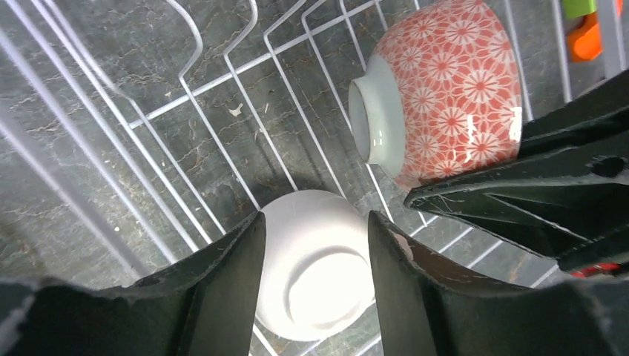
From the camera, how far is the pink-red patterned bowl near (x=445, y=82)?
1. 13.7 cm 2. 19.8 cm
1.
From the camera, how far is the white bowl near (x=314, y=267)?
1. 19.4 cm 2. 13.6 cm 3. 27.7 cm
1.
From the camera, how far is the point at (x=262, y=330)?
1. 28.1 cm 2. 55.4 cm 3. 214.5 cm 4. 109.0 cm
1.
